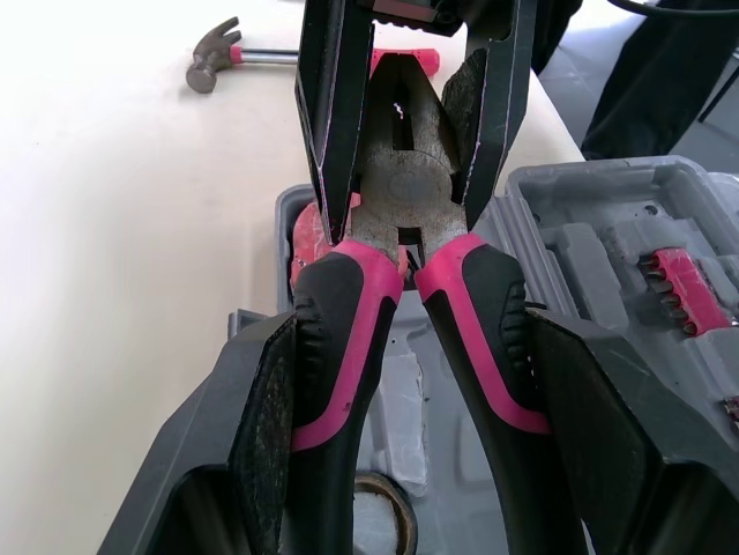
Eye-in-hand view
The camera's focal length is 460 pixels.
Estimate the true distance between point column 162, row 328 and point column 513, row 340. 18.4cm.
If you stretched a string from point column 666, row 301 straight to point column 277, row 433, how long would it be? 21.4cm.
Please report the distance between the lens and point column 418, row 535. 16.9cm.
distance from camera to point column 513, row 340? 8.3cm.
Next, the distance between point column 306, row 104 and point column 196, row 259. 15.6cm.
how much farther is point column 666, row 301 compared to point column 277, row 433 14.3cm.
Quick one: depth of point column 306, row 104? 10.4cm.
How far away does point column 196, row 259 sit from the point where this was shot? 23.7cm.
